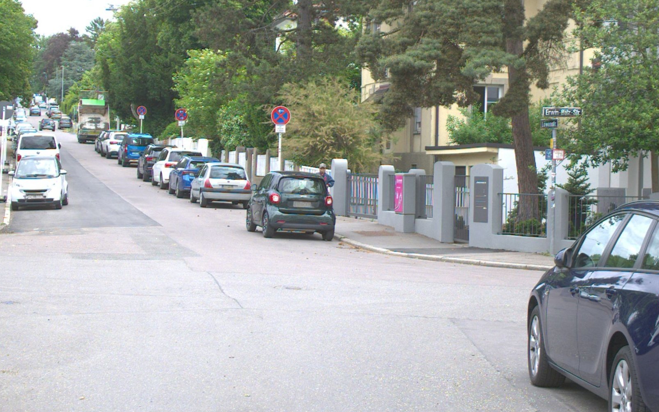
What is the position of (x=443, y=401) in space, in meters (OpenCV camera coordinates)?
(0.81, 1.39, 10.04)

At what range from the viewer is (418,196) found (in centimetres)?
3366

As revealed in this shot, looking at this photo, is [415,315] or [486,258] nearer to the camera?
[415,315]

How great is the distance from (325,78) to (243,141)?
13934mm

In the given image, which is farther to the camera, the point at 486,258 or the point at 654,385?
the point at 486,258

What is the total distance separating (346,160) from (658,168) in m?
12.1

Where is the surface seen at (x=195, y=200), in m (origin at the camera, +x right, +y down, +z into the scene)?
(-4.60, -0.20, 47.97)

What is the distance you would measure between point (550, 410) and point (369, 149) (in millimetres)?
38507

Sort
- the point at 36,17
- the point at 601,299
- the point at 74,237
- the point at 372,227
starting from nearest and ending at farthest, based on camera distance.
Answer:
1. the point at 601,299
2. the point at 74,237
3. the point at 372,227
4. the point at 36,17

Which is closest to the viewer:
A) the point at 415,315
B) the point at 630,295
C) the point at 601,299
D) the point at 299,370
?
the point at 630,295

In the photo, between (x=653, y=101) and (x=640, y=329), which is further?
(x=653, y=101)

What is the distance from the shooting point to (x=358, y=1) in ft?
160

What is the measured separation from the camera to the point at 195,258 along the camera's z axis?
2429cm

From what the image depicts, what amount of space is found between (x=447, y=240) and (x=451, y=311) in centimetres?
1508

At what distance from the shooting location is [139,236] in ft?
99.5

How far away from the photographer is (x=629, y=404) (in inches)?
327

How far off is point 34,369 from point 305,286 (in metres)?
8.49

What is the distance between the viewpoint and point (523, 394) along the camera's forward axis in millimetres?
10714

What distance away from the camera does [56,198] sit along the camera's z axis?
4095 cm

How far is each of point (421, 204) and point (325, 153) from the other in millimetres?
14841

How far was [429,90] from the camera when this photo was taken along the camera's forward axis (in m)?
31.0

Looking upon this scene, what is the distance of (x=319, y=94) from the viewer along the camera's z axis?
47.6 m

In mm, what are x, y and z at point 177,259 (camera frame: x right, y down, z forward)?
(-2610, 903, 24002)
